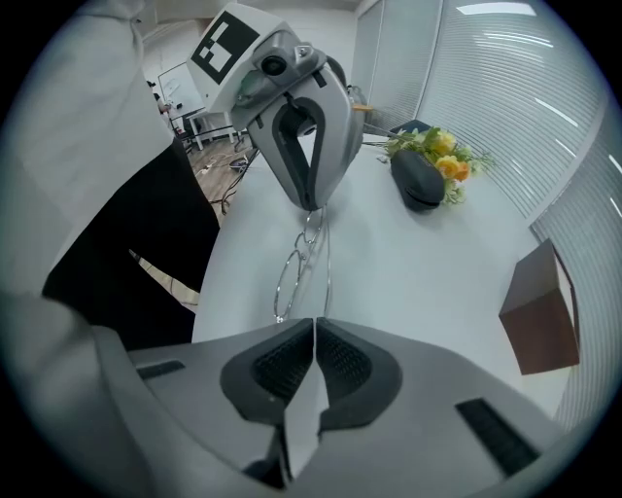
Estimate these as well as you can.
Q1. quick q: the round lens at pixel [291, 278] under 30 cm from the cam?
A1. yes

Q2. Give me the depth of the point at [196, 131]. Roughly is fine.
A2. The depth is 234 cm.

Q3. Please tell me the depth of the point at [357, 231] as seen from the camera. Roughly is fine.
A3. Roughly 18 cm from the viewpoint.

